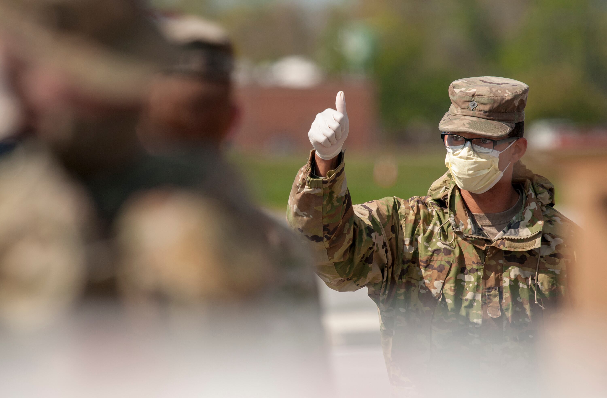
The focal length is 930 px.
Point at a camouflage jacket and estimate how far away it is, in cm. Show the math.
Location: (440, 267)
Opposite edges: (287, 219), (564, 301)
Size in the image = √((564 − 287)² + (301 − 219)²) = 289 px
Physical size ≈ 60.4 cm
Depth = focal length × physical size / size in the image = 930 × 60.4 / 289 = 194.4 cm
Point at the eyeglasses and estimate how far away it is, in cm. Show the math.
Location: (474, 142)
Opposite edges: (442, 140), (518, 139)
Size in the image = √((518 − 442)² + (140 − 139)²) = 76 px
Physical size ≈ 16.3 cm
Depth = focal length × physical size / size in the image = 930 × 16.3 / 76 = 199.5 cm
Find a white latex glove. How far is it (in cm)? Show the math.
Location: (330, 130)
Opposite edges: (321, 158), (343, 91)
Size in the image = √((343 − 321)² + (158 − 91)²) = 71 px
Physical size ≈ 13.5 cm
Depth = focal length × physical size / size in the image = 930 × 13.5 / 71 = 176.8 cm
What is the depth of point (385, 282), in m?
1.992
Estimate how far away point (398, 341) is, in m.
1.986
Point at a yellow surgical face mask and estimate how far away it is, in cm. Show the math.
Location: (474, 168)
Opposite edges: (445, 162), (503, 173)
Size in the image = √((503 − 445)² + (173 − 162)²) = 59 px
Physical size ≈ 12.7 cm
Depth = focal length × physical size / size in the image = 930 × 12.7 / 59 = 200.2 cm
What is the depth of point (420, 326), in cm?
196.6
